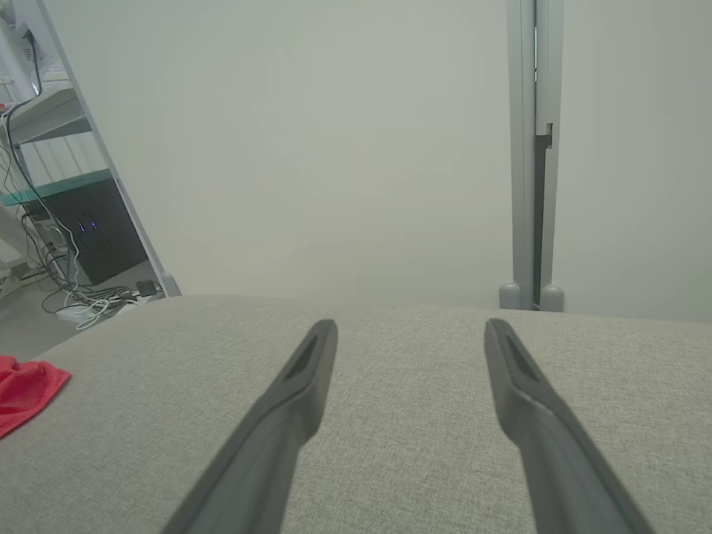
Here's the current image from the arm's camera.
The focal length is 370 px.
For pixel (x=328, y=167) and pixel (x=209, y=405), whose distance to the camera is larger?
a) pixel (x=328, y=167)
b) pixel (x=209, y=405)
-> a) pixel (x=328, y=167)
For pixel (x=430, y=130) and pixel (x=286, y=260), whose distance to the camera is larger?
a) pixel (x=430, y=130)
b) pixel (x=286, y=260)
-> b) pixel (x=286, y=260)
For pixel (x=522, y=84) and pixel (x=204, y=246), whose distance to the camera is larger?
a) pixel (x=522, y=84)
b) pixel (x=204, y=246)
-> b) pixel (x=204, y=246)
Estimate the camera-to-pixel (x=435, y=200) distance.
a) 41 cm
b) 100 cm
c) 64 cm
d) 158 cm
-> c) 64 cm
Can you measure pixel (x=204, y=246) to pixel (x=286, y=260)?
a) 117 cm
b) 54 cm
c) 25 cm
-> c) 25 cm
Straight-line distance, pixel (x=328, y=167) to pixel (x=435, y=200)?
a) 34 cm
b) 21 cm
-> b) 21 cm
